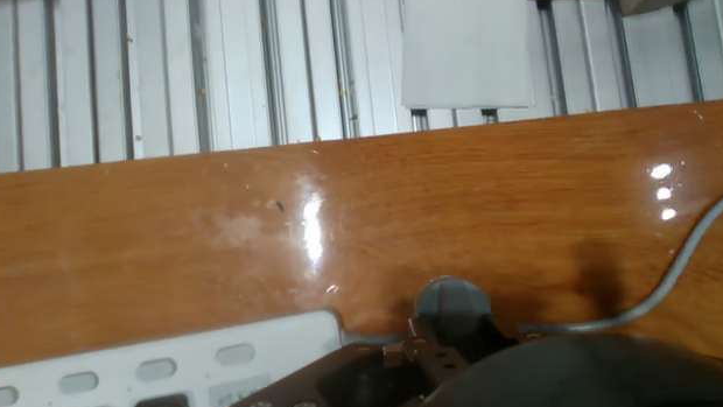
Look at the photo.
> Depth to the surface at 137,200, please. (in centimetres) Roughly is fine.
approx. 33 centimeters
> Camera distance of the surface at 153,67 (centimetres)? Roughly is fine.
approx. 34 centimeters
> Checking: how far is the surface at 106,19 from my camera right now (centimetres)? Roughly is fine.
approx. 34 centimeters
